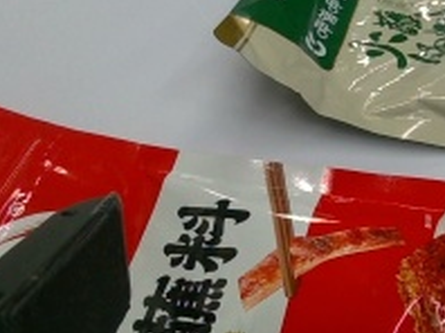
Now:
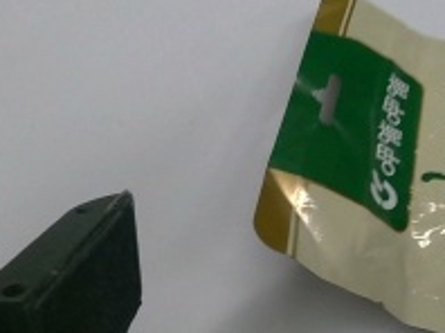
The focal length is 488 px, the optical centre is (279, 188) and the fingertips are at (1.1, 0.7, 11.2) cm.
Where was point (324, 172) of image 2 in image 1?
[270, 20]
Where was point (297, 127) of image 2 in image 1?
out of view
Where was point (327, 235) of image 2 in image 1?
[266, 51]
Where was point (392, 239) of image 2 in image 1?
[317, 70]
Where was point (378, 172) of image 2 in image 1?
[314, 33]
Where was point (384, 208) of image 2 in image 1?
[315, 53]
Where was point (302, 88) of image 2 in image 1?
out of view
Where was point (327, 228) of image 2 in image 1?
[266, 48]
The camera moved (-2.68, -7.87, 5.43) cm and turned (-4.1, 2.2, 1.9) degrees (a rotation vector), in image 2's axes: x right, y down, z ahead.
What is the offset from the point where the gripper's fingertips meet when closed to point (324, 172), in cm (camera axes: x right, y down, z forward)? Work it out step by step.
Match in image 1: (270, 20)
Lens distortion: small
Corrected for the turn = (270, 20) rotated by (4.1, -2.2, -1.9) degrees = (244, -20)
Shift in y = -20 − 172 = -192 px
Pixels from centre = -20 − 188 = -208 px
Depth = (focal length × move down − pixels from centre × move ahead) / shift = (488 × (-7.87) − (-208) × 5.43) / (-192) = (-3840.56 − (-1129.44)) / (-192) = -2711.12 / (-192) = 14.1 cm
Right of the camera = (x − centre x) × depth / focal length = (324 − 279) × 14.1 / 488 = 1.3 cm
Down from the camera = (y − centre y) × depth / focal length = (172 − 188) × 14.1 / 488 = -0.5 cm
Offset = (right, down, depth) − fingertips = (1.3, -0.5, 14.1) − (1.1, 0.7, 11.2) = (0.2, -1.2, 2.9) cm
Between the fingers? no
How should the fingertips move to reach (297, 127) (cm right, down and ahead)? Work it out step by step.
Match in image 1: out of view, so can't triangulate
Depth ≈ 14.8 cm
Right of the camera = (x − centre x) × depth / focal length = (297 − 279) × 14.8 / 488 = 0.5 cm
Down from the camera = (y − centre y) × depth / focal length = (127 − 188) × 14.8 / 488 = -1.9 cm
Offset = (right, down, depth) − fingertips = (0.5, -1.9, 14.8) − (1.1, 0.7, 11.2) = (-0.6, -2.6, 3.6) cm
Between the fingers? no
